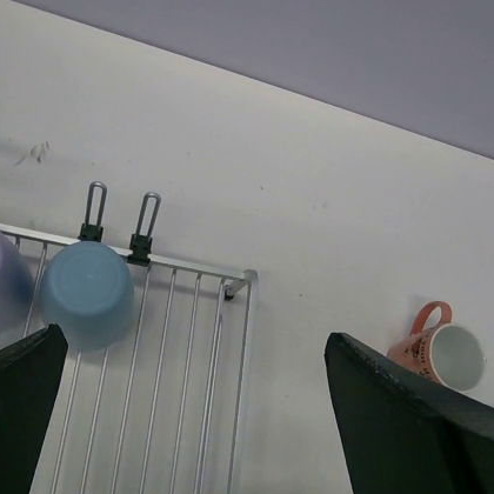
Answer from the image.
### Ignoring the half of the frame that the blue cup is missing from, which half remains to look at, right or left?
left

### To tow the blue cup closer to the centre of the photo, which side of it should the rope be tied to, left or right?
right

